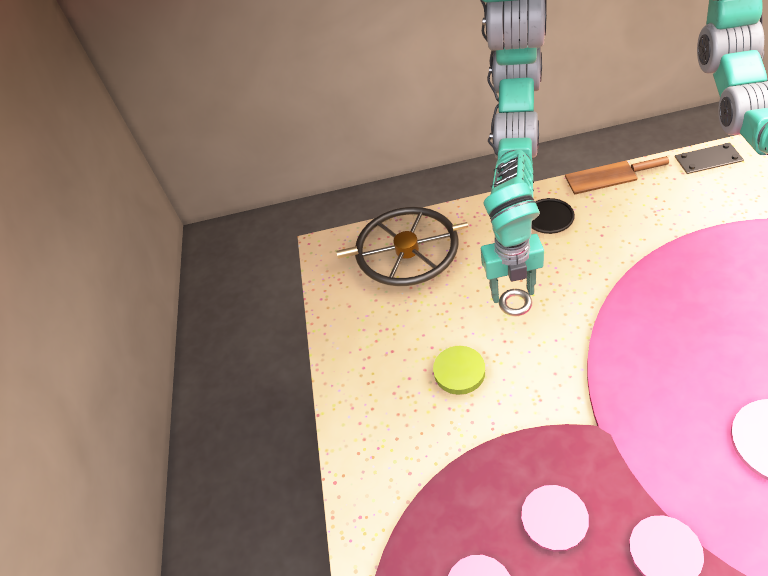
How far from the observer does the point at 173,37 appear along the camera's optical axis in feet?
8.125

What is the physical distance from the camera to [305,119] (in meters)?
2.837

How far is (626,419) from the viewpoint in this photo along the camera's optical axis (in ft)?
4.479

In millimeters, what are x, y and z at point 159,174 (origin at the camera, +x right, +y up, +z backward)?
(-1007, 509, -2934)

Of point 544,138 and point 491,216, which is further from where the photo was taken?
point 544,138

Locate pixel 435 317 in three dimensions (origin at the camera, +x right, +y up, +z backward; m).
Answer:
(0.129, -0.074, -1.638)

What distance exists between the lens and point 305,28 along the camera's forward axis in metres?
2.530

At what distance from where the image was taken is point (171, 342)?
267.1 cm

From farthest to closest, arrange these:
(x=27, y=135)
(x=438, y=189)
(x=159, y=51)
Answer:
1. (x=438, y=189)
2. (x=159, y=51)
3. (x=27, y=135)

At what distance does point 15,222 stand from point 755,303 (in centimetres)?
185.5

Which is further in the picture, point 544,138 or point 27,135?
point 544,138

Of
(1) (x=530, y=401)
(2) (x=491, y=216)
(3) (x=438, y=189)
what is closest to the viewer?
(2) (x=491, y=216)

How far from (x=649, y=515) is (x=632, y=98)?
2.306 meters

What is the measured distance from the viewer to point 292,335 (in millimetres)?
2643

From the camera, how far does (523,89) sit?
1.448m

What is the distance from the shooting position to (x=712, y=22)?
140.8cm

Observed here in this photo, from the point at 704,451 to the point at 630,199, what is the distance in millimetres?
747

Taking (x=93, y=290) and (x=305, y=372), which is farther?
(x=305, y=372)

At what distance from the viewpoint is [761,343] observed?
56.10 inches

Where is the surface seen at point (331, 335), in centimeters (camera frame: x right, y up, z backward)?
(-13.3, -12.0, -165.5)

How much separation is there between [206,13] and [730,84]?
1.840 m

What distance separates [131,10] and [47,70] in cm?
43.4

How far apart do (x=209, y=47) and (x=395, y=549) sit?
2031 mm
